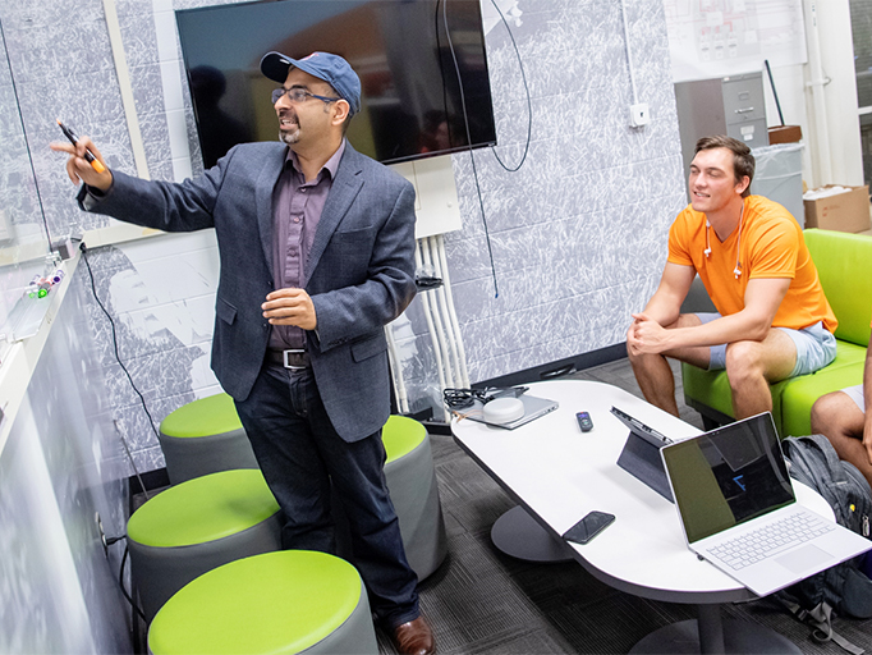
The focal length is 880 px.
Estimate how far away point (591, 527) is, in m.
1.84
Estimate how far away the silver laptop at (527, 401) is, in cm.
255.7
